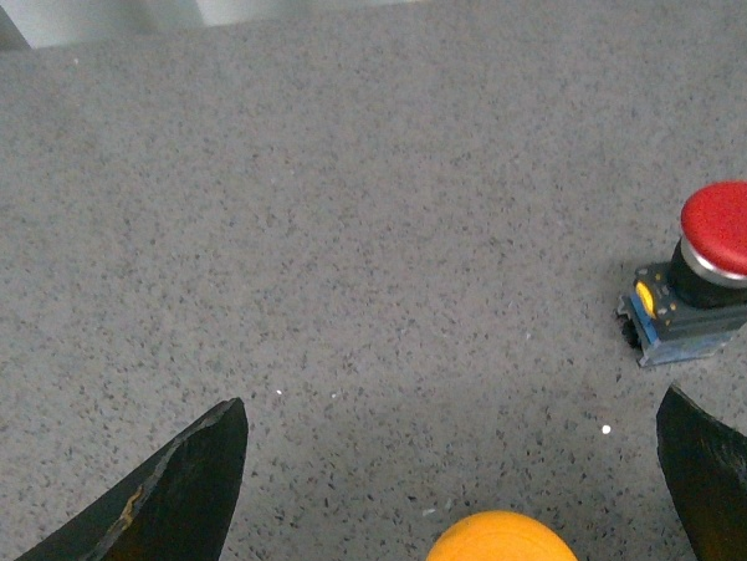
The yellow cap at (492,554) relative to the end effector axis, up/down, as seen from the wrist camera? 2.7 cm down
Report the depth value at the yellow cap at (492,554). 10.3 cm
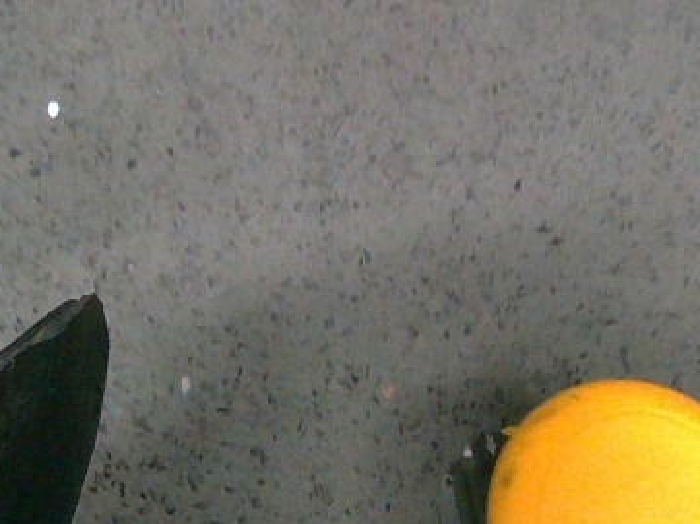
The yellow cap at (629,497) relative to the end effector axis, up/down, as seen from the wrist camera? 1.7 cm down
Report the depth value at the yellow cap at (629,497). 9.7 cm
